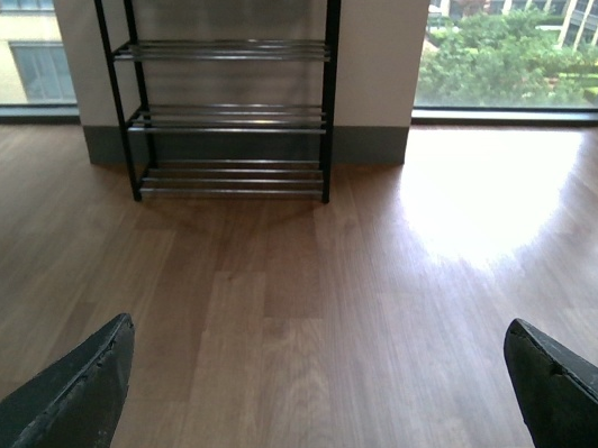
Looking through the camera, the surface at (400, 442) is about 24.5 inches away.
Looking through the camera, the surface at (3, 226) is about 41.4 inches away.
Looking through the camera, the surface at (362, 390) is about 27.3 inches away.
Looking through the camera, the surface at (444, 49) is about 63.1 inches away.
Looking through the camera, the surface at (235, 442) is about 24.2 inches away.
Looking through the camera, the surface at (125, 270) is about 36.4 inches away.
